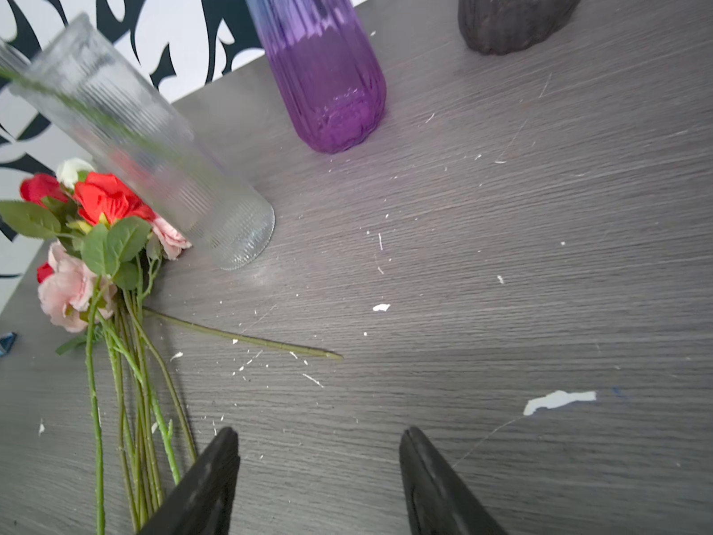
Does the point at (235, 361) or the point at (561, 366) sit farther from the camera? Of the pair the point at (235, 361) and the point at (561, 366), the one farther out is the point at (235, 361).
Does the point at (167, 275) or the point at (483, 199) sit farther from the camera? Of the pair the point at (167, 275) and the point at (483, 199), the one farther out is the point at (167, 275).
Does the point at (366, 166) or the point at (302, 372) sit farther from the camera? Of the pair the point at (366, 166) and the point at (302, 372), the one farther out is the point at (366, 166).
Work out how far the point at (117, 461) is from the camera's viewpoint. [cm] The point at (117, 461) sits 25.1 centimetres from the camera.
